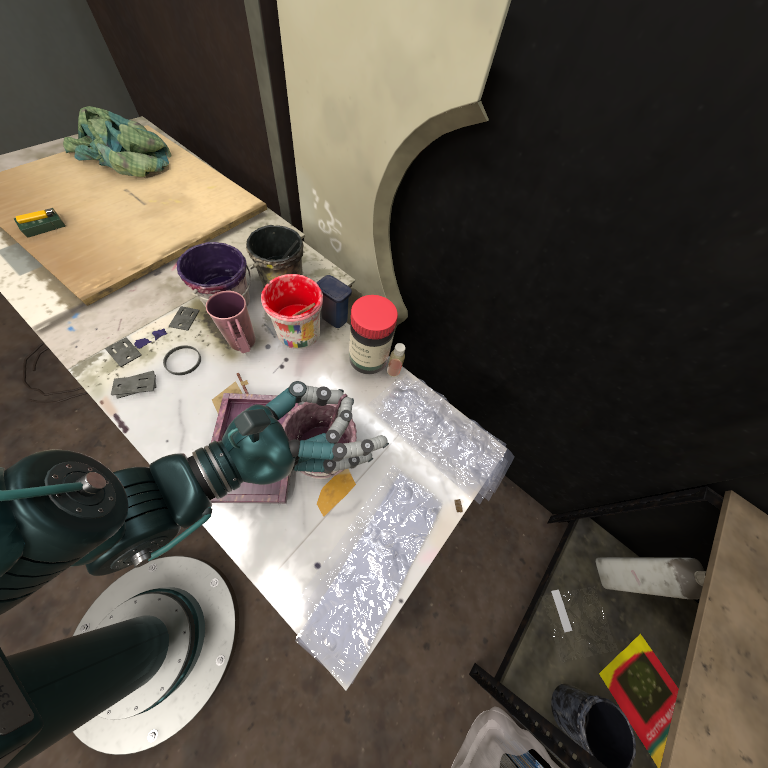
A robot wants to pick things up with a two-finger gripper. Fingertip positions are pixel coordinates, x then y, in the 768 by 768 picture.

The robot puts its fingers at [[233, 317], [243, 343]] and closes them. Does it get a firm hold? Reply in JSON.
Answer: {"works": true}

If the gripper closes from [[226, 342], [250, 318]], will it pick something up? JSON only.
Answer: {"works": false, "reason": "finger_hits_object"}

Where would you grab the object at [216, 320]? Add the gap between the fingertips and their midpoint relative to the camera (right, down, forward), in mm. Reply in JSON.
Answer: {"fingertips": [[211, 329], [254, 319]], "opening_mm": 86, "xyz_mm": [-322, -128, 678]}

